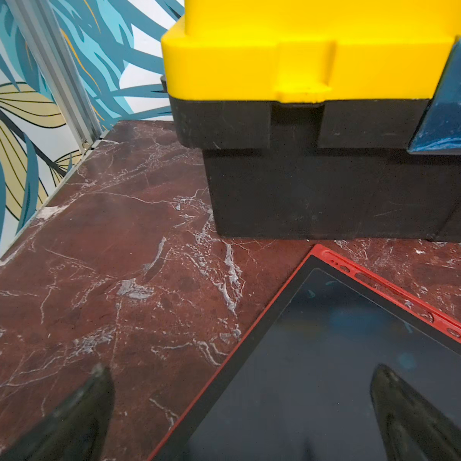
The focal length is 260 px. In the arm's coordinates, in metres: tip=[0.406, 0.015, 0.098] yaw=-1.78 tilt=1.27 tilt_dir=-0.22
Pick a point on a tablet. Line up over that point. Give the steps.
Tablet: pixel (284, 404)
Spot straight below the gripper: (240, 426)
Gap right in the picture: about 0.028 m
Gap up in the picture: about 0.010 m
Picture right, in the arm's axes = (cos(yaw), sin(yaw)) = (cos(-1.78), sin(-1.78)) = (-0.208, -0.978)
Picture up, in the arm's axes = (-sin(yaw), cos(yaw)) = (0.978, -0.208)
Move = gap right * picture right + gap up * picture up = 0.028 * (-0.208, -0.978) + 0.010 * (0.978, -0.208) = (0.004, -0.029) m
Goal = tip + move = (0.406, 0.015) + (0.004, -0.029) = (0.410, -0.014) m
Distance to move = sqrt(0.004^2 + (-0.029)^2) = 0.029 m
Already lined up (within 0.02 m)? 0.029 >= 0.02, so no
